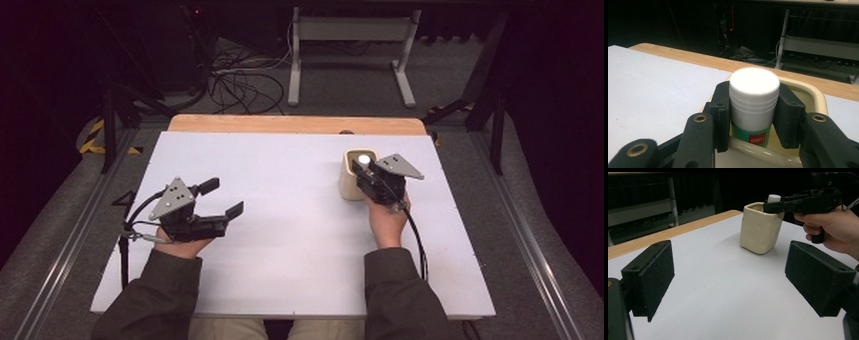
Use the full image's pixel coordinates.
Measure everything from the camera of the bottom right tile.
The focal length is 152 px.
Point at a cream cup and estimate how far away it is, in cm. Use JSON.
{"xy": [760, 227], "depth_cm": 34.4}
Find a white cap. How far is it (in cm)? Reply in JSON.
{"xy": [773, 197], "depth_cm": 33.8}
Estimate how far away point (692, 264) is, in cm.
35.0
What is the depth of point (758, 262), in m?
0.36
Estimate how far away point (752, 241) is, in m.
0.37
